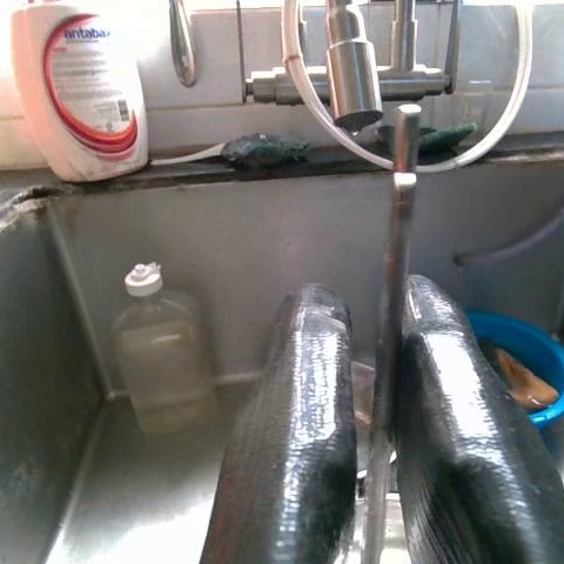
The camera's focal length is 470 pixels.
**open gripper how much for the soap bottle at column 160, row 340, in centimetres?**
about 8 centimeters

**what depth is the soap bottle at column 160, row 340 at
Use centimetres.**
about 40 centimeters

